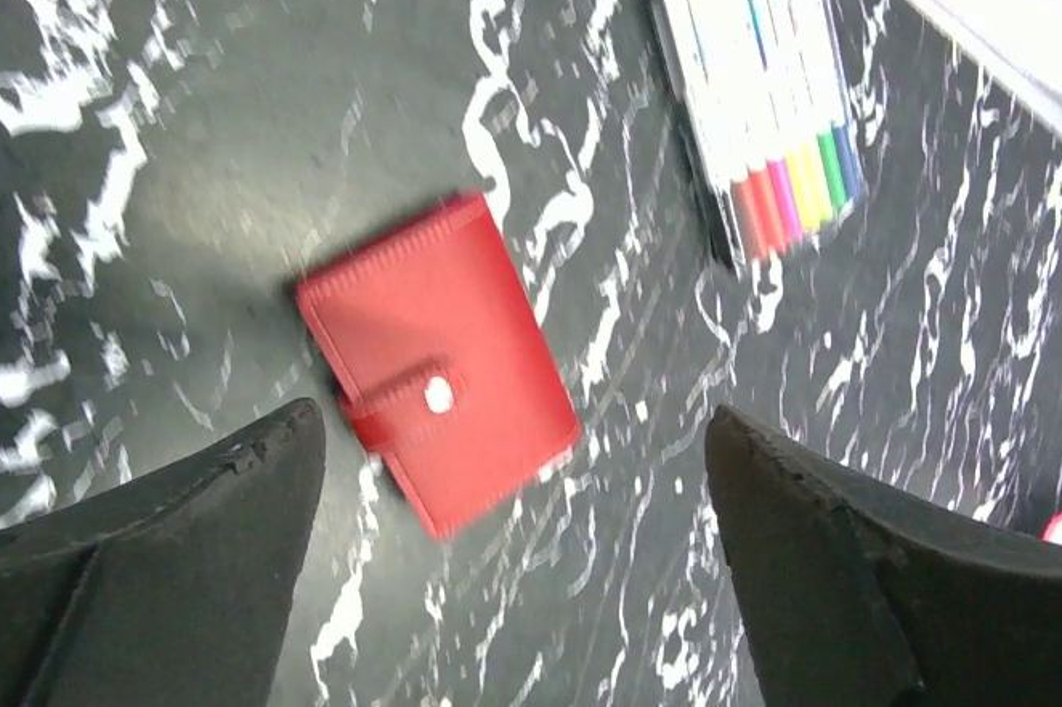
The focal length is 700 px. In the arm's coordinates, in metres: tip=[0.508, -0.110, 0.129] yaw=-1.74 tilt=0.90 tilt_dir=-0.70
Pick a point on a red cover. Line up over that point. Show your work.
Red cover: pixel (414, 307)
Spot straight below the gripper: (362, 349)
Error right in the picture ≈ 0.018 m
Error up in the picture ≈ 0.013 m
Picture right, in the arm's axes = (cos(yaw), sin(yaw)) = (cos(-1.74), sin(-1.74)) = (-0.168, -0.986)
Picture up, in the arm's axes = (-sin(yaw), cos(yaw)) = (0.986, -0.168)
Move = error right · picture right + error up · picture up = 0.018 · (-0.168, -0.986) + 0.013 · (0.986, -0.168) = (0.010, -0.020) m
New position = tip + move = (0.508, -0.110) + (0.010, -0.020) = (0.518, -0.130) m
Distance to move = √(0.010² + (-0.020)²) = 0.022 m
Lined up to begin with (within 0.02 m)? 0.022 ≥ 0.02, so no
